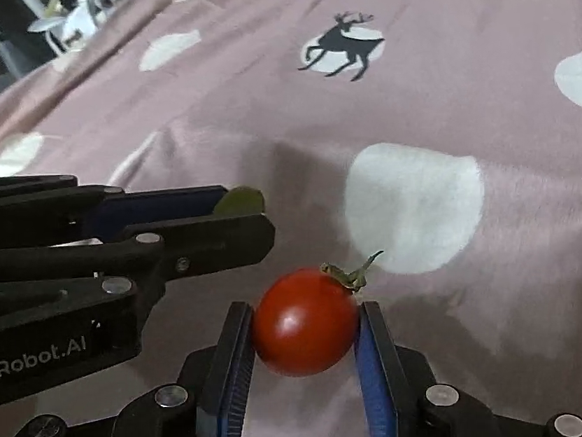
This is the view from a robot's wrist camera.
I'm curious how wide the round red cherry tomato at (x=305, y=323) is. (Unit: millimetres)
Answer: 26
